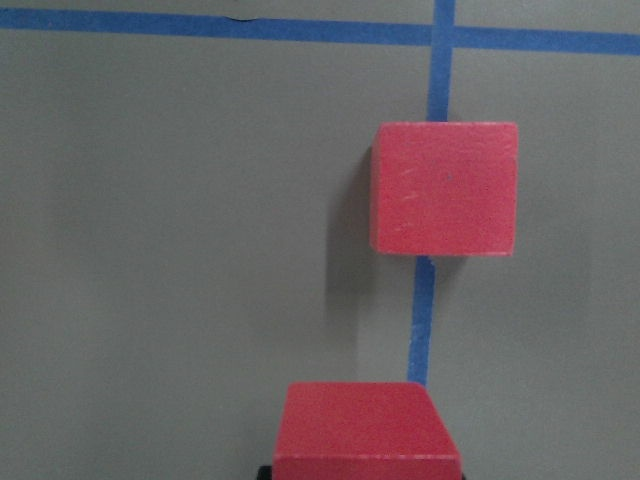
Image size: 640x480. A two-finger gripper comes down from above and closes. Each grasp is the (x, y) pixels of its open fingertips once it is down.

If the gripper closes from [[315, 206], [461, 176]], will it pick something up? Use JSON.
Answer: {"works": false, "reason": "finger_hits_object"}

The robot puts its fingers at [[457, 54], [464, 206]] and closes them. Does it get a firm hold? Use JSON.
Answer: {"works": false, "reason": "finger_hits_object"}

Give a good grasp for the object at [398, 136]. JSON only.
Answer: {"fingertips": [[333, 198], [530, 182]]}

